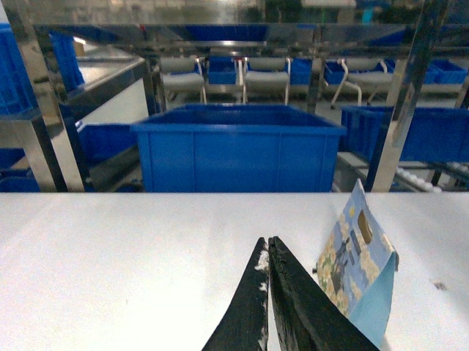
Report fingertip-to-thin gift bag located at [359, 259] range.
approximately 25.3cm
